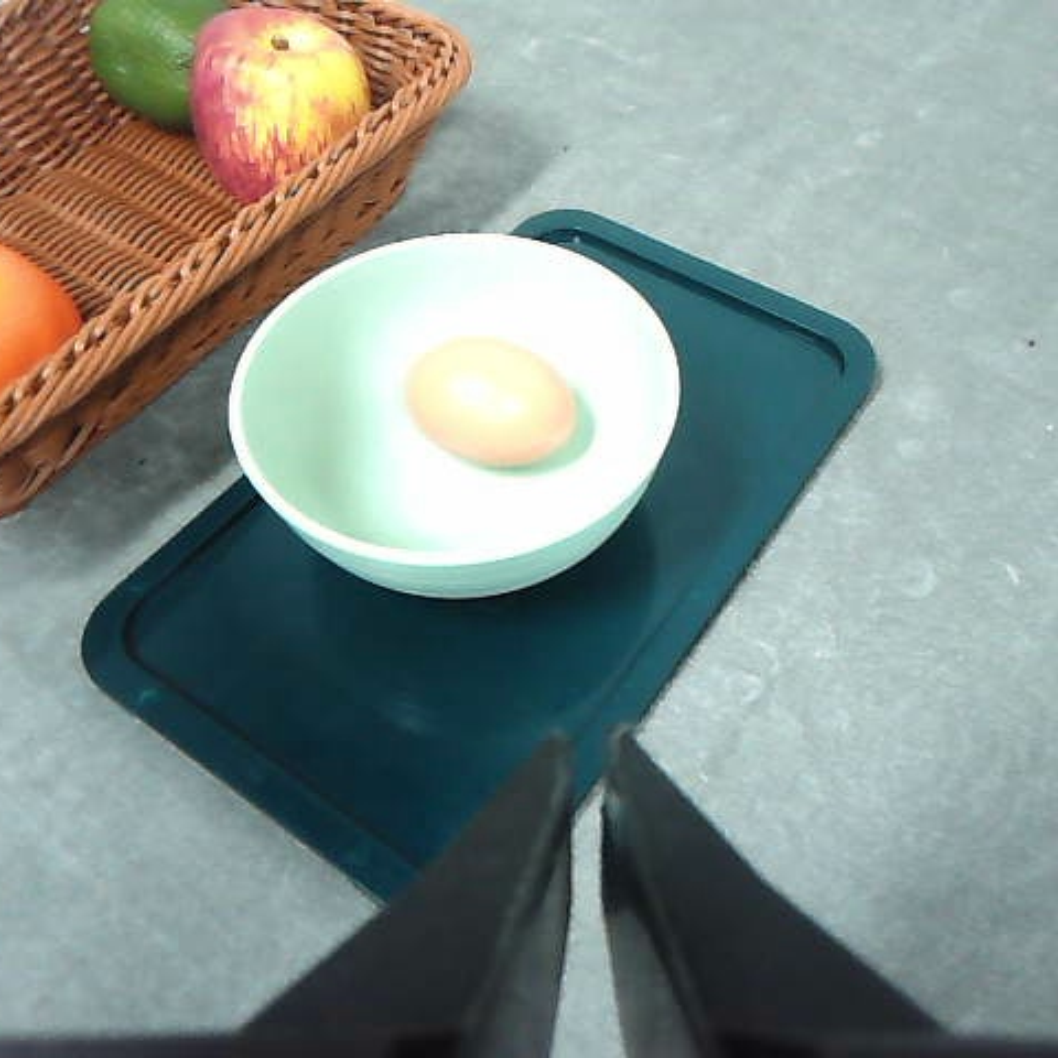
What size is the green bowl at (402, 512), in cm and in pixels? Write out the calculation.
True size ≈ 13.1 cm
Edge pixels: (230, 415), (675, 415)
Size in pixels = 675 - 230 = 445 px
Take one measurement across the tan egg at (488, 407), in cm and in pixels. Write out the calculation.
True size ≈ 4.4 cm
Edge pixels: (469, 457), (514, 344)
Size in pixels = sqrt((514 - 469)^2 + (457 - 344)^2) = 122 px
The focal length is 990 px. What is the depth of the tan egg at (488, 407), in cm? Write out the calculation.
Distance = focal length * true size / size in pixels = 990 * 4.4 / 122 = 35.7 cm
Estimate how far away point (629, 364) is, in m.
0.325
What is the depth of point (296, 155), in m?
0.380
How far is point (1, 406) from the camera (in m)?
0.292
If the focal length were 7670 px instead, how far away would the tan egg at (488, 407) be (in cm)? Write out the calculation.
Distance = focal length * true size / size in pixels = 7670 * 4.4 / 122 = 276.6 cm
